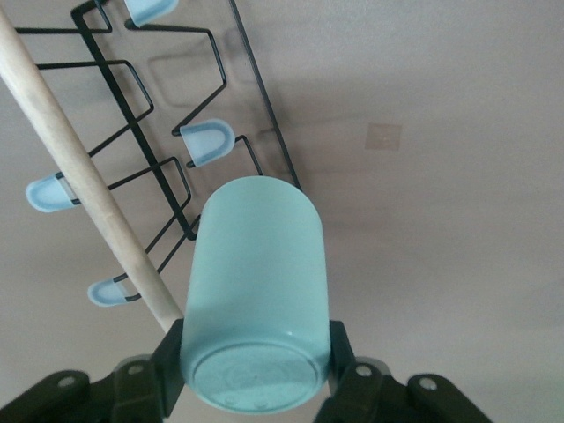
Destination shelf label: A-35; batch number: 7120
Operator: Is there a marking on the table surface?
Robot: Yes, there is a faint brownish square on it.
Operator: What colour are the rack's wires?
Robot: Black
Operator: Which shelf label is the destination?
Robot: The destination shelf label is A-35.
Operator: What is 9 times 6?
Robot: 54
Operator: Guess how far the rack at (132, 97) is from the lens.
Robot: The picture puts the rack at (132, 97) at a depth of 31cm.
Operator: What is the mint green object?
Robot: A cup
